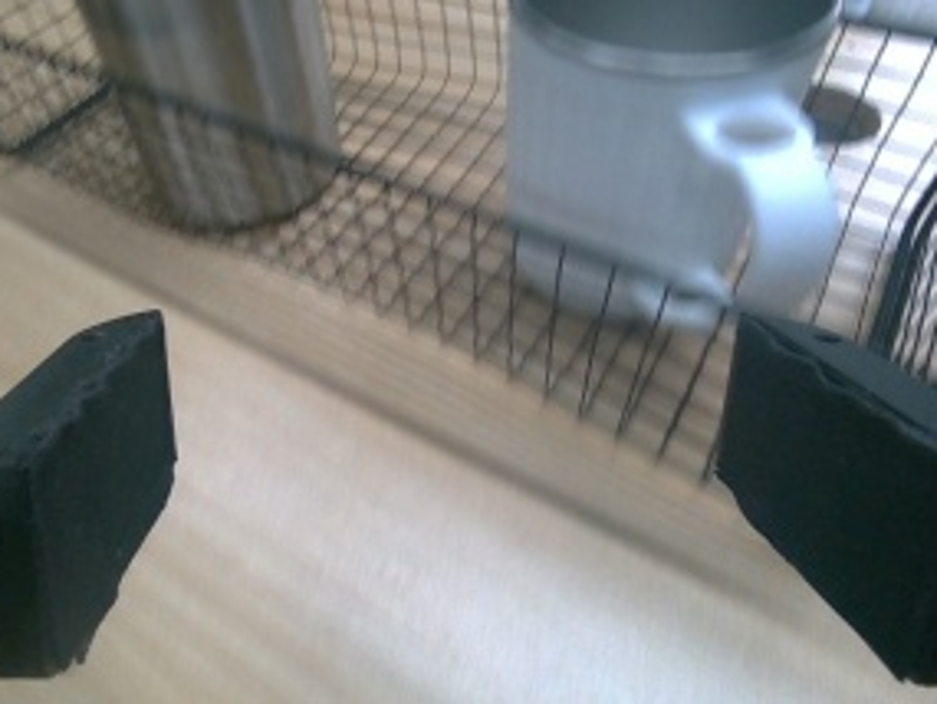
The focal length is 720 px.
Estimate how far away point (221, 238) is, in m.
0.30
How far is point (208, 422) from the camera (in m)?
0.24
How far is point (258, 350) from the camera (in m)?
0.26
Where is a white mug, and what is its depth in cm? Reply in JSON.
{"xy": [672, 18], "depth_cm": 23.3}
